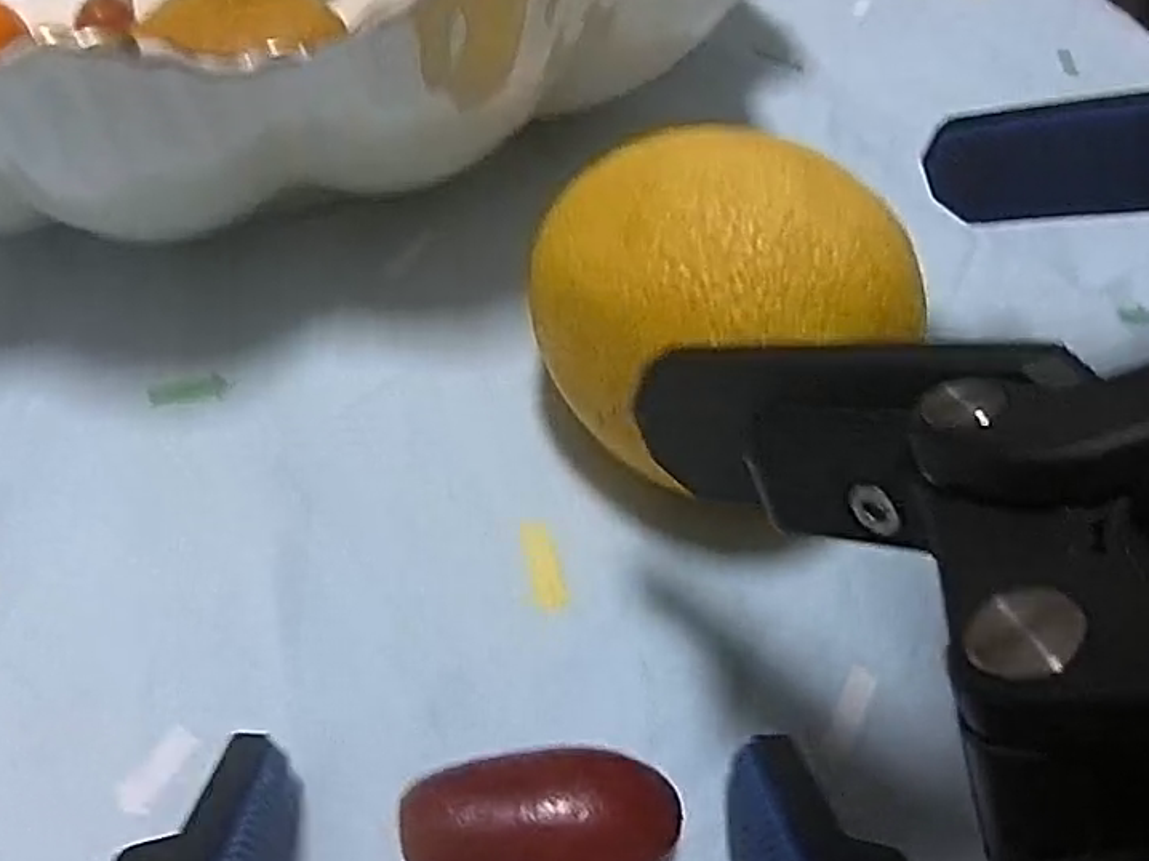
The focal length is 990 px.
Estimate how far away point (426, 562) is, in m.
0.15
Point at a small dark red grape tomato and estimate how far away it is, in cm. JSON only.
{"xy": [541, 826], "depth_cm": 10.9}
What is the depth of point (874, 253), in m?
0.12
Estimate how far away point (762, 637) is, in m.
0.14
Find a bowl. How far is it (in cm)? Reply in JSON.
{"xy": [234, 167], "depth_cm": 15.0}
